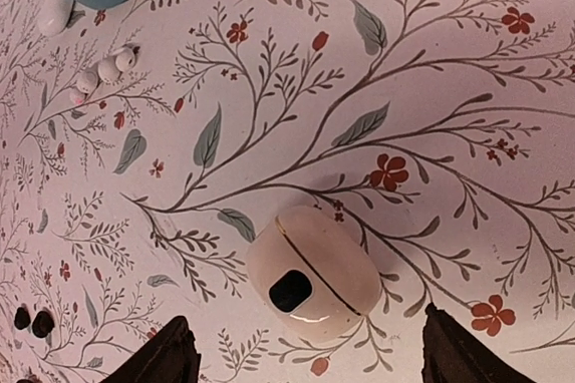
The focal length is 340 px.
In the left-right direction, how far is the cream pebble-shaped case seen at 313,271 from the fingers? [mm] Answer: Right: 2 mm.
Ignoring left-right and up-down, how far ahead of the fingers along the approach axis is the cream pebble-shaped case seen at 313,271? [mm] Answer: Around 29 mm.
